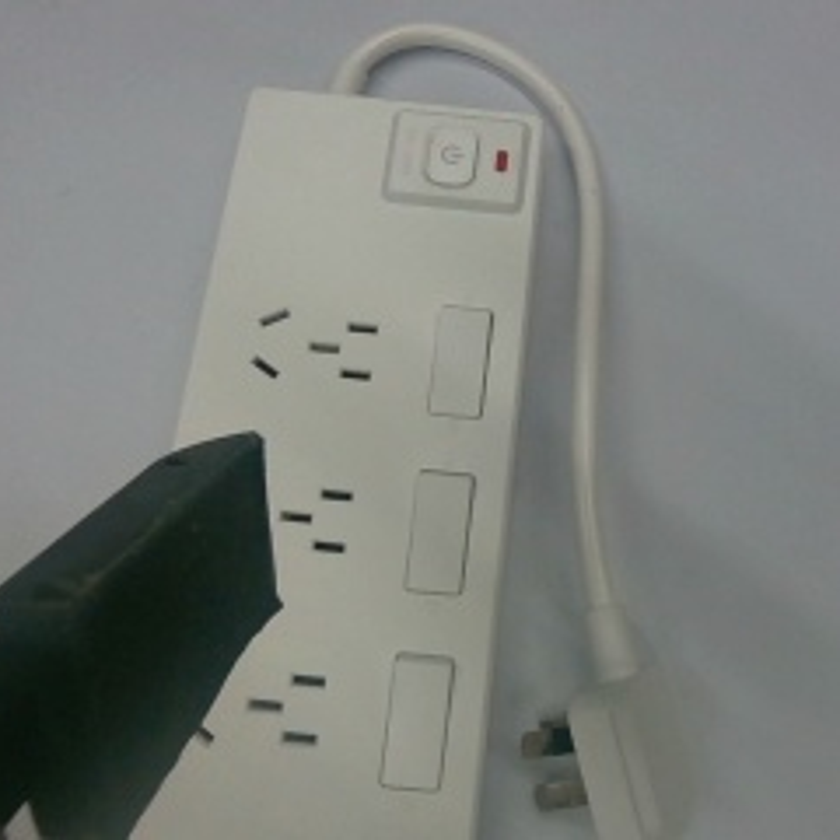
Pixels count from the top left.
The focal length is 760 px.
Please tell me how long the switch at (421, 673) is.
Approximately 2.9 centimeters.
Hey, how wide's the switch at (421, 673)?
My estimate is 1.3 centimeters.
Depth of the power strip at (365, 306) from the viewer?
Approximately 19.8 centimeters.
